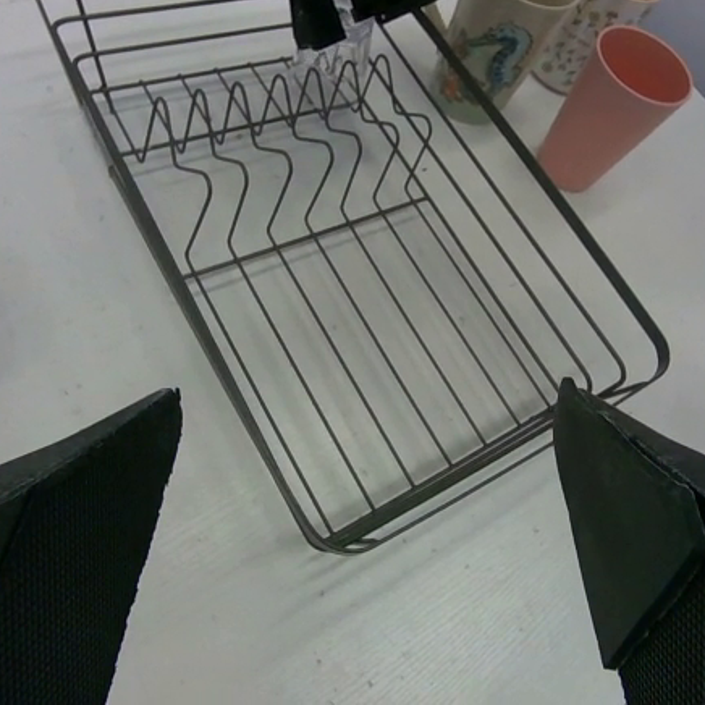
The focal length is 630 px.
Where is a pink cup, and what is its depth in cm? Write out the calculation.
Location: (603, 99)
Endpoints: (578, 77), (637, 143)
Span in the image = sqrt((637 - 578)^2 + (143 - 77)^2) = 89 px
Real span: about 7.5 cm
Depth = focal length * real span / span in the image = 630 * 7.5 / 89 = 53.1 cm
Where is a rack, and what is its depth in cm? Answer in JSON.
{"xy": [363, 269], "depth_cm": 48.3}
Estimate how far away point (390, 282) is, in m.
0.48
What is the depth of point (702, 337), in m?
0.56
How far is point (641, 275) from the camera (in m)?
0.57
